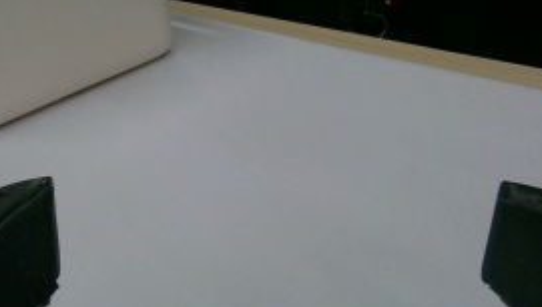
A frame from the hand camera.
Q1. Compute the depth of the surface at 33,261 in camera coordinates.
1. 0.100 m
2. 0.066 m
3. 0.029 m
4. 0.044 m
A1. 2.

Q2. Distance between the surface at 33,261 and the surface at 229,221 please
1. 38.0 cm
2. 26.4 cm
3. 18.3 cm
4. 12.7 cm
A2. 3.

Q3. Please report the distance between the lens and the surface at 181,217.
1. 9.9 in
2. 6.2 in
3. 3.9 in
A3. 1.

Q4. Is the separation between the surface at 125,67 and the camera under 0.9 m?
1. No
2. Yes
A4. 2.

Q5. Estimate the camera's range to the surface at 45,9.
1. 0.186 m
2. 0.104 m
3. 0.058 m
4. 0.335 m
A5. 4.

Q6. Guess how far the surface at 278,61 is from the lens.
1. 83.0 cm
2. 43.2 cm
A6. 2.

